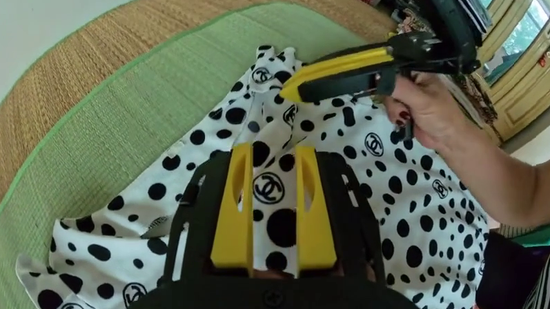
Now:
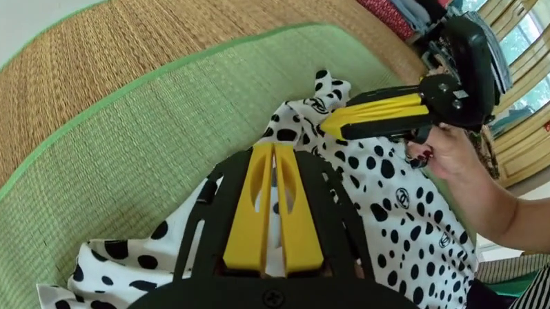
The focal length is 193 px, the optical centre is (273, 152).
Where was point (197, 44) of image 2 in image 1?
[146, 46]
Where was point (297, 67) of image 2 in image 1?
[238, 43]
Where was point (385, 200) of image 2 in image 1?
[345, 148]
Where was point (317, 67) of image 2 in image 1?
[263, 41]
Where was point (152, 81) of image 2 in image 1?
[110, 83]
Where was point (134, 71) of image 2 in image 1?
[97, 80]
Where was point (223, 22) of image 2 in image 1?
[169, 23]
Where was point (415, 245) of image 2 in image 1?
[398, 197]
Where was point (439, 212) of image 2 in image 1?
[426, 158]
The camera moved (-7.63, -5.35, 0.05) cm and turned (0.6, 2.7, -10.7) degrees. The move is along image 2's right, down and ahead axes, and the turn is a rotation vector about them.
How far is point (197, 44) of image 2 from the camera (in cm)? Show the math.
In image 1: (146, 46)
Lens distortion: too large to triangulate
Depth by eye ≈ 24.9 cm
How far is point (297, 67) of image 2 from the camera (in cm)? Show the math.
In image 1: (238, 43)
Lens distortion: too large to triangulate
Depth by eye ≈ 29.8 cm
